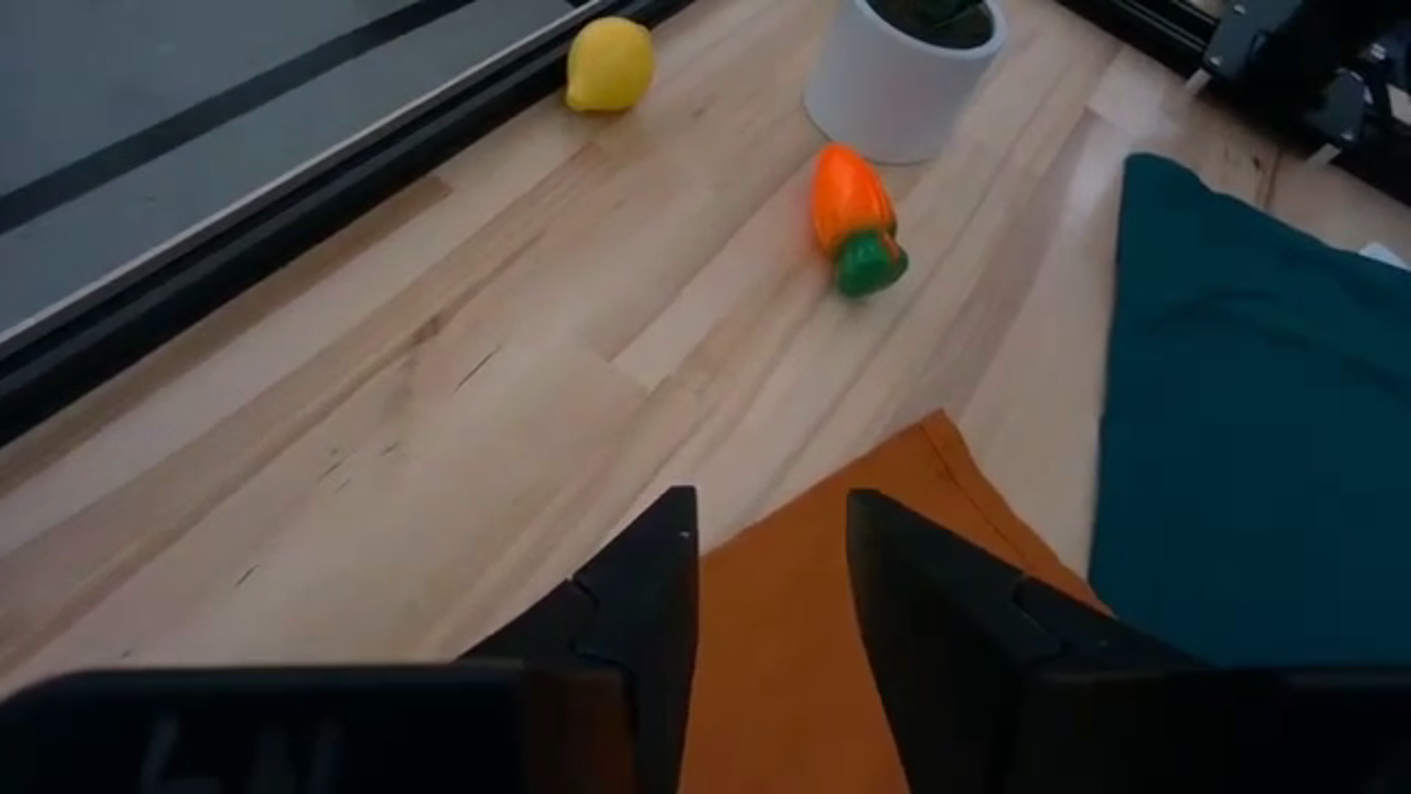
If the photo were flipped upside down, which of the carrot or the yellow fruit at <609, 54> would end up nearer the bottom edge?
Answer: the yellow fruit
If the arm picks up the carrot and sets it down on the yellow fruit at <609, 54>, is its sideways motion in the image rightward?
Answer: no
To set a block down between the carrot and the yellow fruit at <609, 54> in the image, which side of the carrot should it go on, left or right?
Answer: left
